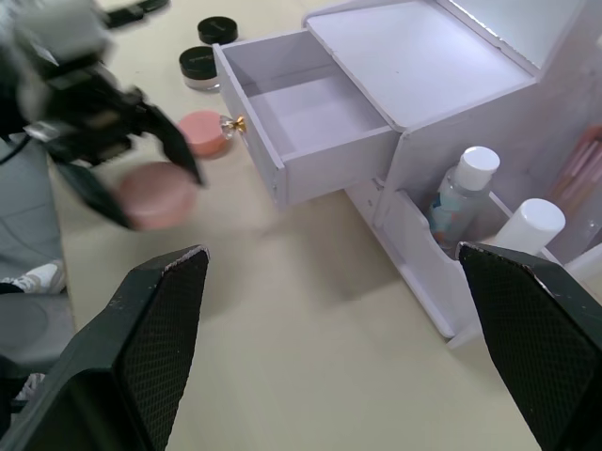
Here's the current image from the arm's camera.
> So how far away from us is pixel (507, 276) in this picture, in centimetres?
8.1
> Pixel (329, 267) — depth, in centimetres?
31.4
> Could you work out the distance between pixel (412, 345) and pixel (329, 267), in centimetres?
8.9
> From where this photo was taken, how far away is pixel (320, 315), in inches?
11.4
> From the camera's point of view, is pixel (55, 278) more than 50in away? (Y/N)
N.
